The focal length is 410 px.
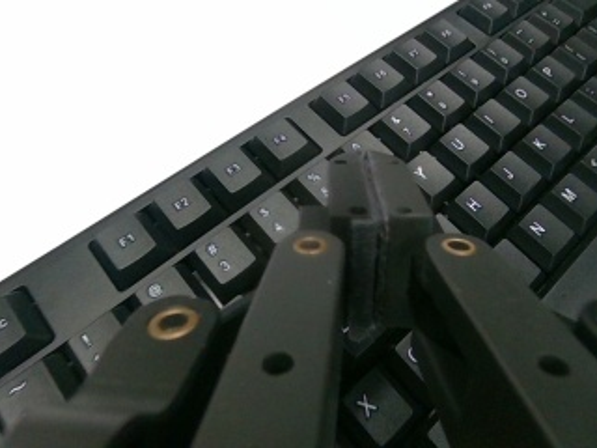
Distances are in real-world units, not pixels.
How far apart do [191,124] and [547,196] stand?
13.5cm

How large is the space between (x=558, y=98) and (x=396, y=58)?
0.06 metres

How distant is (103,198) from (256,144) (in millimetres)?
60

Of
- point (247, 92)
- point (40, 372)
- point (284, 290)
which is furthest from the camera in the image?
point (247, 92)

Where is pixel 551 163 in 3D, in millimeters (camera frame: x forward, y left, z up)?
(130, -86, 21)

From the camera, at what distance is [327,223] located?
86 millimetres

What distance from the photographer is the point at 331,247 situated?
0.07 metres

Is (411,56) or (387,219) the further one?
(411,56)

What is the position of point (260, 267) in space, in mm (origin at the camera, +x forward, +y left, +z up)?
(117, 11, -13)

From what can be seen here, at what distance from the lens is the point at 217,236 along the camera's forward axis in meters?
0.12

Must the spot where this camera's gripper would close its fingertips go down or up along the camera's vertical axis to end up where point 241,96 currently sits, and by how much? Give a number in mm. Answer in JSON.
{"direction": "up", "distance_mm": 50}

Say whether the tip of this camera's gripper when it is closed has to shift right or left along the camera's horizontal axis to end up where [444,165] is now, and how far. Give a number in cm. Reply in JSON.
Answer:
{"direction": "right", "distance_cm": 3.6}

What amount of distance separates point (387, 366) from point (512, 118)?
98mm

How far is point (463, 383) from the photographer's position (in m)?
0.07

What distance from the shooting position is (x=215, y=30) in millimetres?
194

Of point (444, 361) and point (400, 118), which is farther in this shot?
point (400, 118)

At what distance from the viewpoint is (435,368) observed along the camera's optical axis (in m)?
0.07

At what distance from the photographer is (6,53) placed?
0.613 ft

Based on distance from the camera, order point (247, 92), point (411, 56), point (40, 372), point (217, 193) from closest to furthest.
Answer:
point (40, 372) < point (217, 193) < point (411, 56) < point (247, 92)

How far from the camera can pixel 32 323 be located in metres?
0.11

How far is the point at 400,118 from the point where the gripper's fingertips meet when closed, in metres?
0.05

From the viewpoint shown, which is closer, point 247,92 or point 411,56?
point 411,56

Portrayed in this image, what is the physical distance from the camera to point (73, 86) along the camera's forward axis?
0.581ft

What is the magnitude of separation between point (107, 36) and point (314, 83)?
98 millimetres

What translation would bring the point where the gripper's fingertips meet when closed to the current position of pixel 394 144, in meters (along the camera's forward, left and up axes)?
(0.030, -0.019, 0.023)

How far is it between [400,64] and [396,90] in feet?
0.05

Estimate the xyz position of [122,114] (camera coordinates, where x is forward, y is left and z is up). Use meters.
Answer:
(0.170, 0.071, 0.044)
